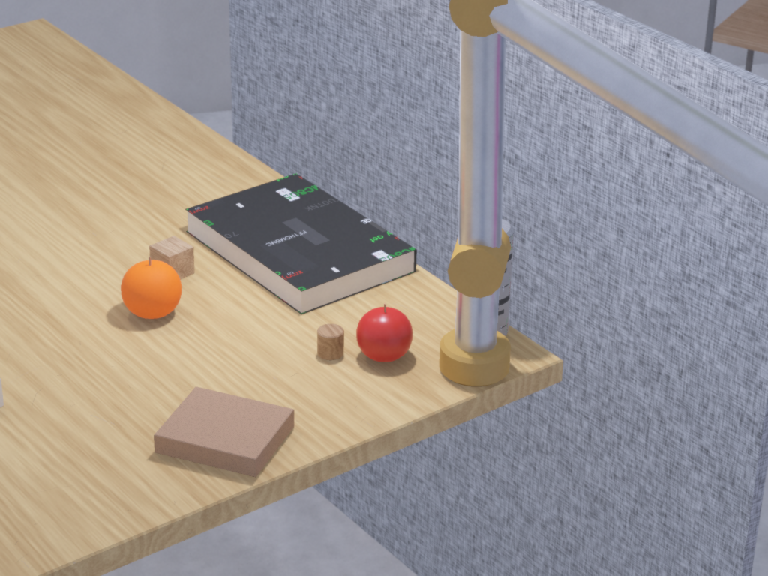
Q: Looking at this photo, would you say the book seen at (301, 242) is nearer to the camera than the surface at (764, 70)? Reply YES or NO.
A: YES
Q: When you look at this picture and think about how far things are from the camera, which would you say is nearer, the cube seen at (175, 255) or the box seen at (224, 431)?
A: the box
Q: Can you measure the cylinder seen at (330, 341) to the book seen at (301, 242)? Use metres.
A: 0.21 m
Q: The cylinder seen at (330, 341) and the surface at (283, 172): which of them is farther from the lens?
A: the surface at (283, 172)
Q: Which of these two is further from the camera: the surface at (216, 424), the surface at (238, 235)?
A: the surface at (238, 235)
Q: What's the depth of the surface at (556, 329) in this frame? Use metres.
A: 2.58 m
Q: What's the depth of the surface at (472, 32) in this frame? Use metres.
A: 1.77 m
